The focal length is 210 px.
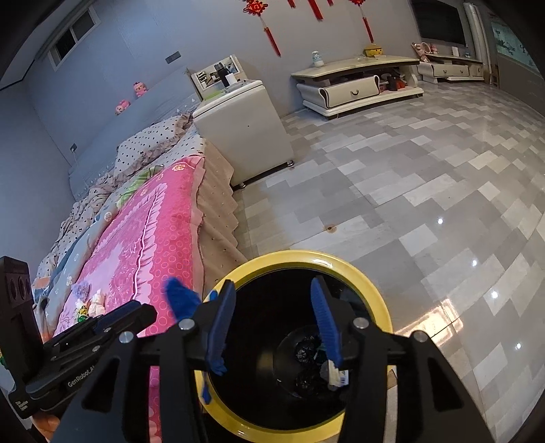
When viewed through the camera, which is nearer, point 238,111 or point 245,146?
point 238,111

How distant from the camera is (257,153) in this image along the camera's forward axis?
4.045ft

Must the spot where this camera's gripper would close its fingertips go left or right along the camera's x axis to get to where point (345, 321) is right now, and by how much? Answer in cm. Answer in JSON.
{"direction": "right", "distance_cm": 3.0}

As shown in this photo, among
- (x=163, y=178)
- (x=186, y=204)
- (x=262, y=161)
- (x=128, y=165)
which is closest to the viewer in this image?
(x=186, y=204)

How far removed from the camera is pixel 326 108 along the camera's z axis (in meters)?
1.568

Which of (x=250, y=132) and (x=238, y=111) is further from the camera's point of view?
(x=250, y=132)

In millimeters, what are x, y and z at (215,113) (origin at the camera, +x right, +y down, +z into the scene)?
(-321, -668, 1014)

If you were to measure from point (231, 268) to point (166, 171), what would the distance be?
1.440ft

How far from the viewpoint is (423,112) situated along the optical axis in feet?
4.110

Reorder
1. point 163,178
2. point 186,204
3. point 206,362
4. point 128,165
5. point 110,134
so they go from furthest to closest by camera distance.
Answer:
point 110,134, point 128,165, point 163,178, point 186,204, point 206,362

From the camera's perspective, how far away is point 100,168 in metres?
1.632

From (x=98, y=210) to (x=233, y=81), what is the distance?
1533 mm

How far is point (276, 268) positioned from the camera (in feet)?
1.034

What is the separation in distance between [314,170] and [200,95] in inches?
52.45

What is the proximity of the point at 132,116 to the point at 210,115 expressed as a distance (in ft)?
4.212

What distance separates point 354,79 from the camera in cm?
143.0

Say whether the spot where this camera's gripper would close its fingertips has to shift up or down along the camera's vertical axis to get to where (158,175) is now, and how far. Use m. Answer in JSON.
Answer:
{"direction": "up", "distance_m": 0.263}

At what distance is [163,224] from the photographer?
0.439 meters

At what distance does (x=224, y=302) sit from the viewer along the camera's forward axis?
0.097 m

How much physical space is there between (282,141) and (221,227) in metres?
0.770

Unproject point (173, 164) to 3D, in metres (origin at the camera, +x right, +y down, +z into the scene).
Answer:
(-0.377, -0.259, 0.710)

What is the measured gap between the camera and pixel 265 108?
1.048m

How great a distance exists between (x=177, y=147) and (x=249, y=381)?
1.311 metres

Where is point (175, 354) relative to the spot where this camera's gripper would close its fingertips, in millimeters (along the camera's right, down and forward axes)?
(-36, 7, -70)

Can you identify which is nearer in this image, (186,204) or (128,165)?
(186,204)

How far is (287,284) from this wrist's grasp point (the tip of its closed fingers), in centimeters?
20.6

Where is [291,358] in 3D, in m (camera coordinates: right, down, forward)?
(0.045, 0.296, 0.428)
